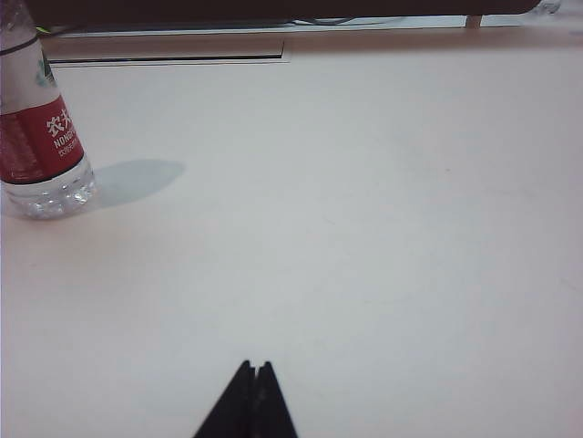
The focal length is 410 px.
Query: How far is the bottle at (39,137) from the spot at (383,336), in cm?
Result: Estimated: 26.5 centimetres.
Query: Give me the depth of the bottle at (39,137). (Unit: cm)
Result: Its depth is about 29.0 centimetres.
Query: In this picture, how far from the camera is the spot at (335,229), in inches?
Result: 12.1 inches or so.
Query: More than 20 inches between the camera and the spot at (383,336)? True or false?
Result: false
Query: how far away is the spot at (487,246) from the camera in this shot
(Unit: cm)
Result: The depth is 28.8 centimetres.
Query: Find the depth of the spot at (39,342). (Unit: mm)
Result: About 239 millimetres.
